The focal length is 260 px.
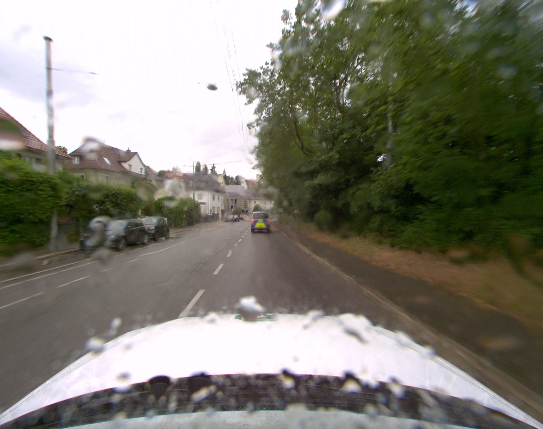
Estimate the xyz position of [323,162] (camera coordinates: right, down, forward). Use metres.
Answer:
(2.39, -2.43, 12.52)

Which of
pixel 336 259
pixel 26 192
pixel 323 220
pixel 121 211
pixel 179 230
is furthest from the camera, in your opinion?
pixel 179 230

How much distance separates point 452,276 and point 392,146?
3.17 metres

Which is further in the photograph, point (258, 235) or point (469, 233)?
point (258, 235)

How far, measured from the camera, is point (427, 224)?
8377mm

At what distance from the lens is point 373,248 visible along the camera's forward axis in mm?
10608

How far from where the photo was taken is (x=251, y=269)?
24.7ft

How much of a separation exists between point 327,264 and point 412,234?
405cm

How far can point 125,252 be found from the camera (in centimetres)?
1110

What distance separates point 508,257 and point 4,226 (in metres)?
16.1

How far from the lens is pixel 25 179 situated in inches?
390

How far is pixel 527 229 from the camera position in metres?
5.59

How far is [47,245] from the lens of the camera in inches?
455

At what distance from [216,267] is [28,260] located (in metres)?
6.93

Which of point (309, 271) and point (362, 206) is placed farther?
point (362, 206)

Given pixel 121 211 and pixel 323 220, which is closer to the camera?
pixel 121 211

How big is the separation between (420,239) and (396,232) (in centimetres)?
218

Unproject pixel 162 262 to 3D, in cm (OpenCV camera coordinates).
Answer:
(-373, 162, 859)

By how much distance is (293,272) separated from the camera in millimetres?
7260

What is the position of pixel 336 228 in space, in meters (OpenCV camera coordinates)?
(4.60, 0.97, 19.31)

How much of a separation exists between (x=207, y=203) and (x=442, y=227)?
55.3m

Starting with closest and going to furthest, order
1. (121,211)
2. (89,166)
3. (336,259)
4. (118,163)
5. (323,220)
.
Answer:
1. (336,259)
2. (121,211)
3. (323,220)
4. (89,166)
5. (118,163)

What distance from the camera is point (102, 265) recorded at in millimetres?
8068
